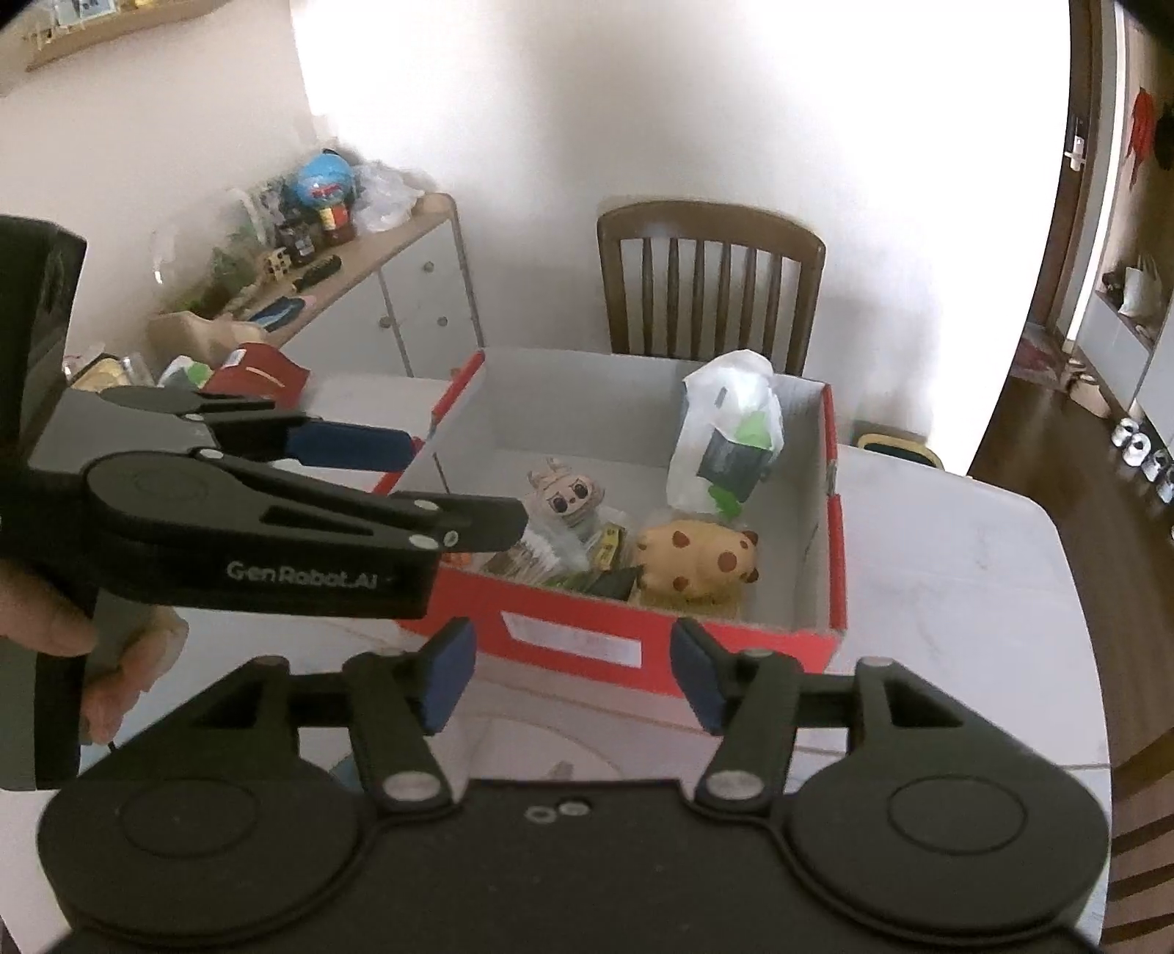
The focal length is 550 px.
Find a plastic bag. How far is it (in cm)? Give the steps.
Pixel: (731, 441)
Edges: (682, 424), (783, 443)
Apparent span = √((783 − 682)² + (443 − 424)²) = 103 px
Actual span ≈ 6.7 cm
Depth = focal length × actual span / apparent span = 550 × 6.7 / 103 = 35.8 cm
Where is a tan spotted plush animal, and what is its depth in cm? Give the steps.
Pixel: (698, 562)
Edges: (634, 559), (756, 559)
Apparent span = 756 − 634 = 122 px
Actual span ≈ 7.3 cm
Depth = focal length × actual span / apparent span = 550 × 7.3 / 122 = 32.9 cm
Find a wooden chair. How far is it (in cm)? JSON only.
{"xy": [713, 224], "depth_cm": 93.6}
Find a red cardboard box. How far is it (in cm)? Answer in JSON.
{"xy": [588, 641], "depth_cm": 29.3}
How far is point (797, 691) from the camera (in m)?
0.080
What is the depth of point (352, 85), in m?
0.887
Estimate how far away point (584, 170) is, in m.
0.958
